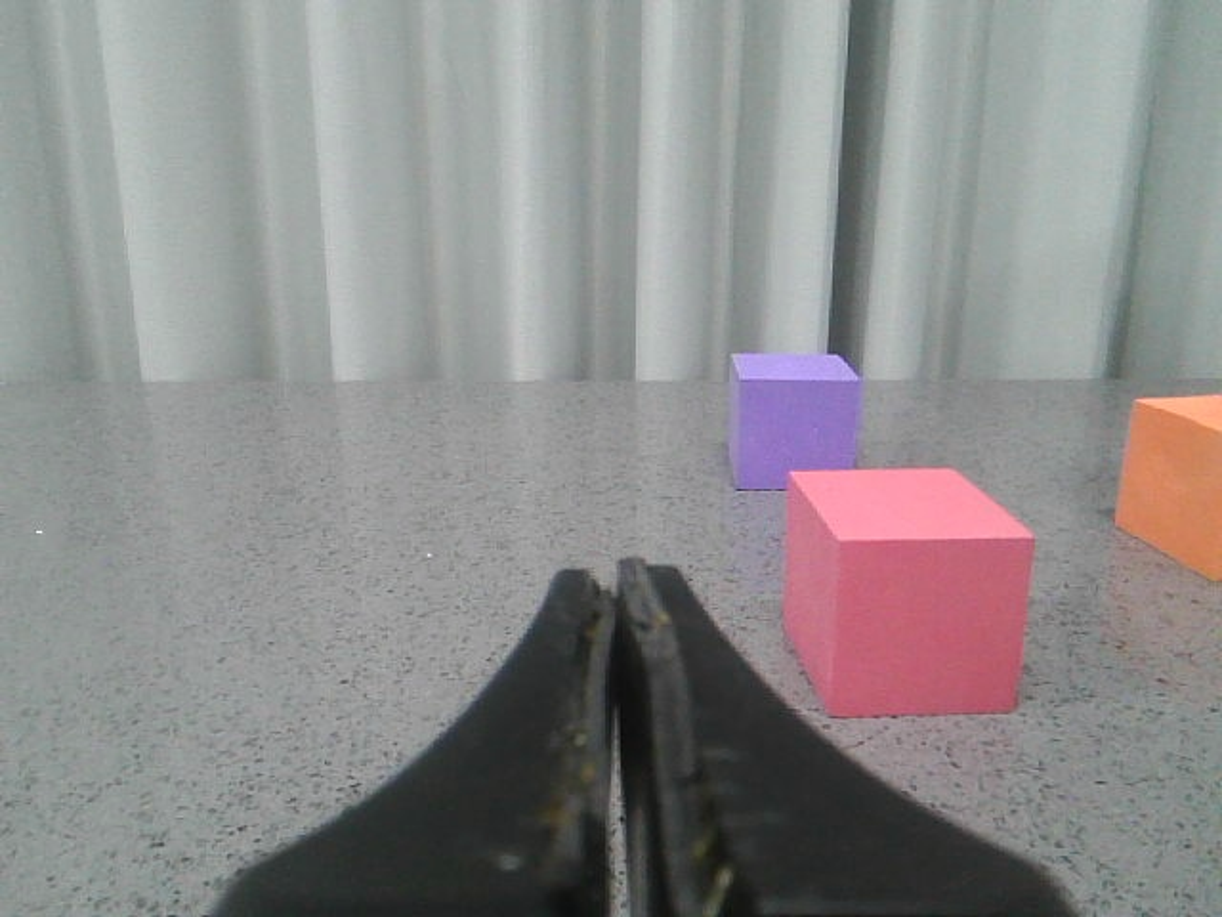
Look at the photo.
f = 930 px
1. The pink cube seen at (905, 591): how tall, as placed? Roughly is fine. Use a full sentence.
The pink cube seen at (905, 591) rises 62 mm from the work surface.
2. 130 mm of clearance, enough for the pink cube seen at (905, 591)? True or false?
true
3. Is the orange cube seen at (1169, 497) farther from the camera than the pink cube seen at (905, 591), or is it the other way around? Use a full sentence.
Between the pink cube seen at (905, 591) and the orange cube seen at (1169, 497), the one that lies farther from the camera is the orange cube.
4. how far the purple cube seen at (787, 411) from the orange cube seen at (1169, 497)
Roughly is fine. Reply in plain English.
Straight-line distance, the purple cube seen at (787, 411) to the orange cube seen at (1169, 497): 171 mm.
